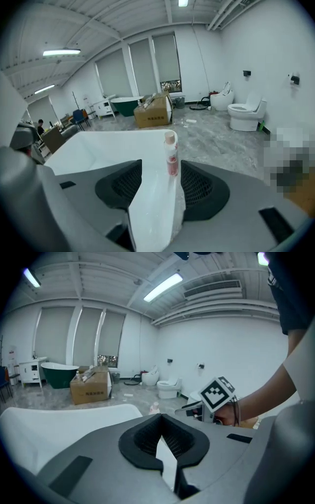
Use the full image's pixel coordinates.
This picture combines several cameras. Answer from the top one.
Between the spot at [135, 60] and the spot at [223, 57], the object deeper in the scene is the spot at [135, 60].
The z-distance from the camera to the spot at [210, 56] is 5.9 feet.
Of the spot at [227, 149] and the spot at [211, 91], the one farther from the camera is the spot at [211, 91].
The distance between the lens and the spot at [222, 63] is 5.8 feet.
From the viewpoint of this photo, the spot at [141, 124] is 6.4 feet away.
